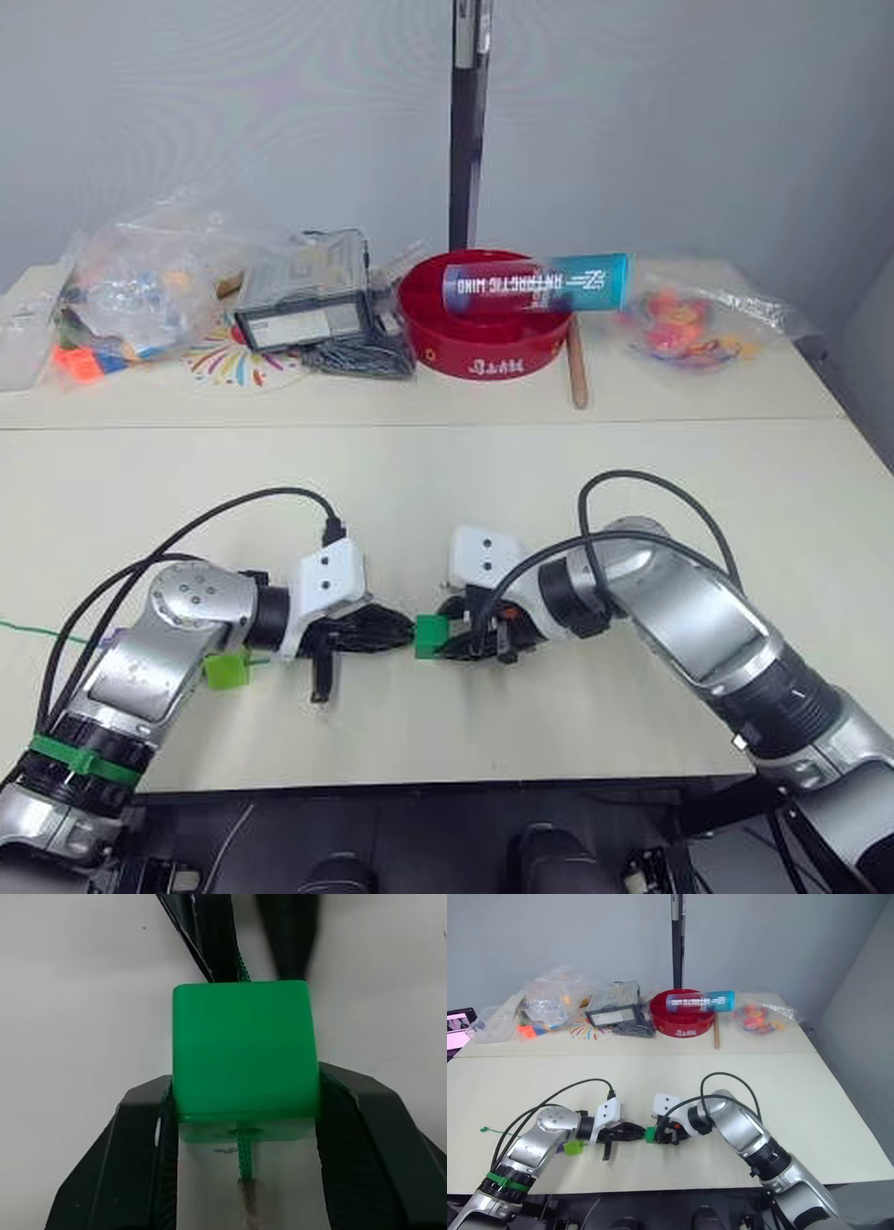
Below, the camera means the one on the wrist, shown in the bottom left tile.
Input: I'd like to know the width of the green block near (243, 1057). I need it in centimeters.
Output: About 2.6 centimeters
